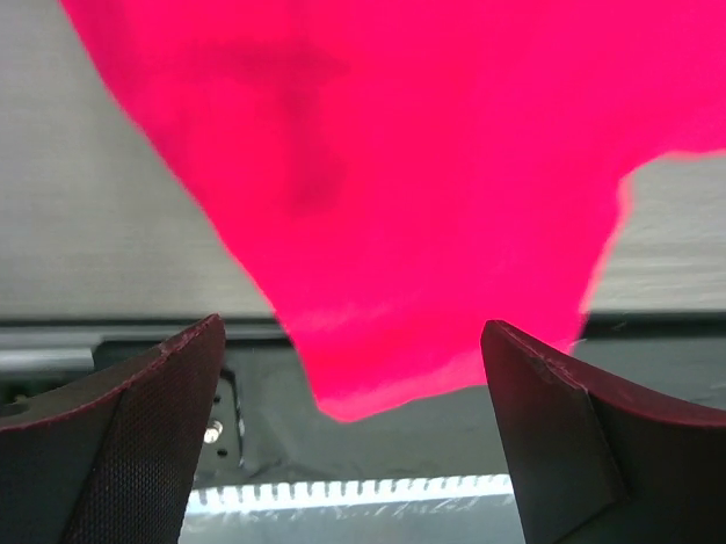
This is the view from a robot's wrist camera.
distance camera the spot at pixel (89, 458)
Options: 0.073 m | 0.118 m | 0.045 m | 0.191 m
0.073 m
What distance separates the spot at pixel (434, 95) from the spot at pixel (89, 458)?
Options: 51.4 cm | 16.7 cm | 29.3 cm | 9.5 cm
16.7 cm
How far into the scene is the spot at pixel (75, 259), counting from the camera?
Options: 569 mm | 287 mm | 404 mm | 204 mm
204 mm
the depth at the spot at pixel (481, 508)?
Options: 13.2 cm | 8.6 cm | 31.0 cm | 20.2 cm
31.0 cm
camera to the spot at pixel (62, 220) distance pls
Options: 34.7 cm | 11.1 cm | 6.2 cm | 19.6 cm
19.6 cm
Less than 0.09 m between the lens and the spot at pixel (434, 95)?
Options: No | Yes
No
